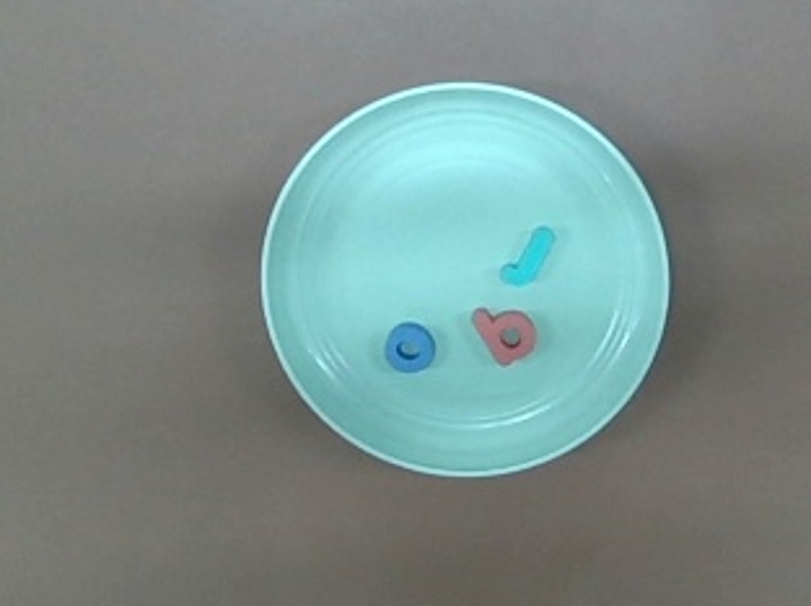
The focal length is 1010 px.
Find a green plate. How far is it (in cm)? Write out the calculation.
Pixel: (467, 247)
Edge pixels: (262, 279), (667, 279)
Apparent size = 667 - 262 = 405 px
Real size ≈ 19.7 cm
Distance = focal length · real size / apparent size = 1010 · 19.7 / 405 = 49.1 cm
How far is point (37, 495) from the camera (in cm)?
54.4
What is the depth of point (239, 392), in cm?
52.9
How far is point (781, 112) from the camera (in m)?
0.492
